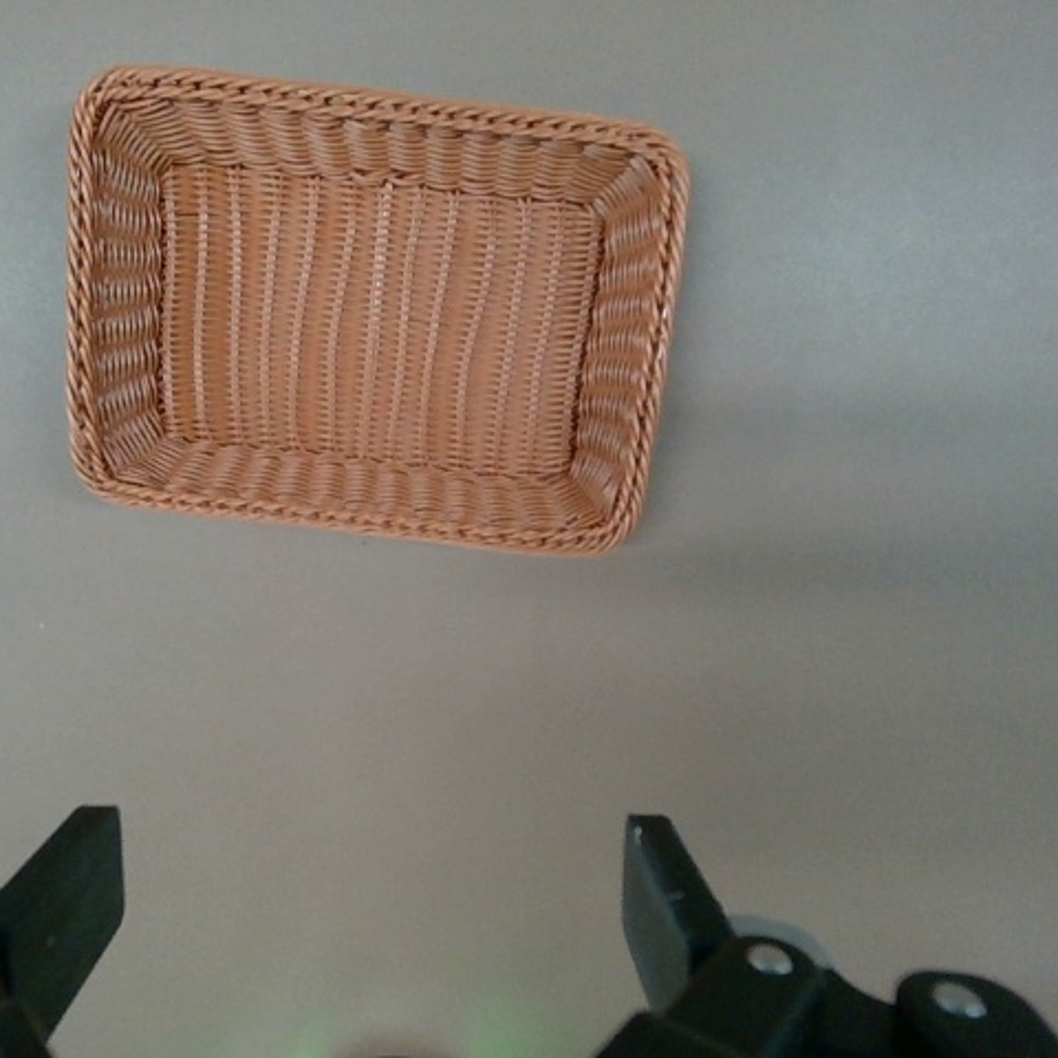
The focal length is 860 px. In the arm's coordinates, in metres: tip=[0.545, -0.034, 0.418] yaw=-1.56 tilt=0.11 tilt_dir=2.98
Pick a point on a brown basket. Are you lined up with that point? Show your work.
Brown basket: pixel (364, 309)
Where the gripper would land: (422, 523)
Gap right in the picture: about -0.035 m
Gap up in the picture: about 0.129 m
Picture right, in the arm's axes = (cos(yaw), sin(yaw)) = (cos(-1.56), sin(-1.56)) = (0.011, -1.000)
Picture up, in the arm's axes = (-sin(yaw), cos(yaw)) = (1.000, 0.011)
Move = gap right * picture right + gap up * picture up = -0.035 * (0.011, -1.000) + 0.129 * (1.000, 0.011) = (0.129, 0.036) m
New position = tip + move = (0.545, -0.034) + (0.129, 0.036) = (0.674, 0.002) m
Length of the move = sqrt(0.129^2 + 0.036^2) = 0.134 m
Lined up (within 0.02 m)? 0.134 >= 0.02, so no
